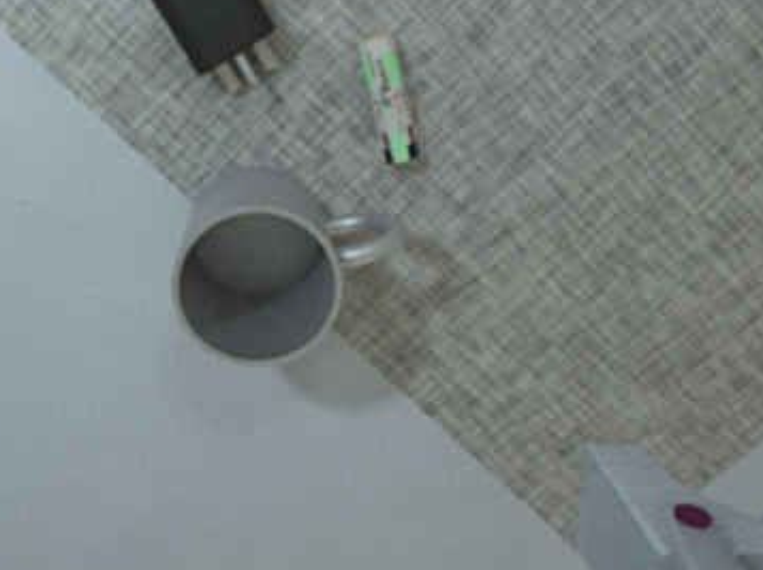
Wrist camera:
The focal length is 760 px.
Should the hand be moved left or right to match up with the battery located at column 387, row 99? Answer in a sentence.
To line up with the battery located at column 387, row 99, the gripper must shift right.

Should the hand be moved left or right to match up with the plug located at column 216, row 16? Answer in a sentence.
To line up with the plug located at column 216, row 16, the gripper must shift left.

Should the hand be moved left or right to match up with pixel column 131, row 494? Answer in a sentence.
To line up with pixel column 131, row 494, the gripper must shift left.

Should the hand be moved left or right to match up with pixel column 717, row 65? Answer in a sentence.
To line up with pixel column 717, row 65, the gripper must shift right.

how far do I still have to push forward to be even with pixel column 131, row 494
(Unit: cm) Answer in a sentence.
For the fingertips to be even with pixel column 131, row 494, the arm must advance 28.7 cm.

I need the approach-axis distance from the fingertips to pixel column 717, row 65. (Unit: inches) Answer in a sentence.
Measured along the approach axis, the fingertips are short of pixel column 717, row 65 by 11.8 in.

